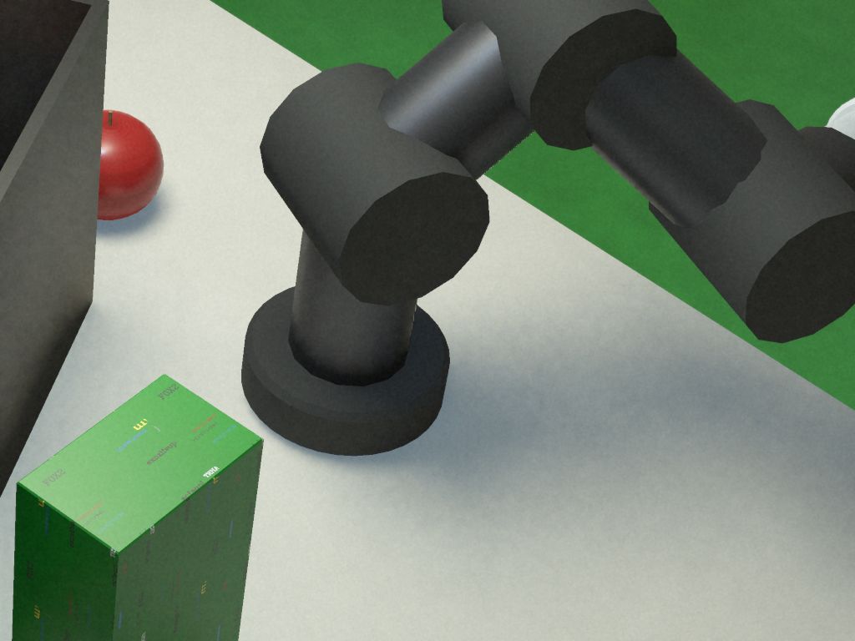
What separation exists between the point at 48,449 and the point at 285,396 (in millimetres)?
135

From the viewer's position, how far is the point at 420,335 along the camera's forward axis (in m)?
1.399

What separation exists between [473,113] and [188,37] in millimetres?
427

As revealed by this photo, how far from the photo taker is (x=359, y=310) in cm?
132.1

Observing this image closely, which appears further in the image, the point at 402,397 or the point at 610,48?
the point at 402,397

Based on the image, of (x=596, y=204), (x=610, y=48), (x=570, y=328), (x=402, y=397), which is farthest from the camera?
(x=596, y=204)

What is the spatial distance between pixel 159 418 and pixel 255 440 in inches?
1.85

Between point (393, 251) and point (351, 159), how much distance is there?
54 millimetres

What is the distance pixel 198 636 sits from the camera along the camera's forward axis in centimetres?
118.3

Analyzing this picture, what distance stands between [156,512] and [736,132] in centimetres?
39.0

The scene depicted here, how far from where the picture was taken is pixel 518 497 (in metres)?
1.362

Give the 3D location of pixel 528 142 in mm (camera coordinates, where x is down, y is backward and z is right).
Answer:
(-219, -2937, 123)

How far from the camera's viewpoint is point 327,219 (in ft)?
4.138

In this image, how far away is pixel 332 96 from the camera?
4.223 ft

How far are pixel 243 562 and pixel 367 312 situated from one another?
19.6cm

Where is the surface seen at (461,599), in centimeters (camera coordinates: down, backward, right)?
(15.2, -130.0, 1.8)

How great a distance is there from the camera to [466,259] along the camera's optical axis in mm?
1305

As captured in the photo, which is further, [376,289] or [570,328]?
[570,328]

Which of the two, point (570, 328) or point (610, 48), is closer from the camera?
point (610, 48)

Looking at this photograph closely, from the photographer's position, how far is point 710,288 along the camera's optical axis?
2.781 m

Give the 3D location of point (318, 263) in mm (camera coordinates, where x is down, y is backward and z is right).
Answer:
(-31, -1312, -60)

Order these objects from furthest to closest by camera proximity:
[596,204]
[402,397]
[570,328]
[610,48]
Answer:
[596,204], [570,328], [402,397], [610,48]

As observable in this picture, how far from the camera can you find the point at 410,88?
1.275 metres
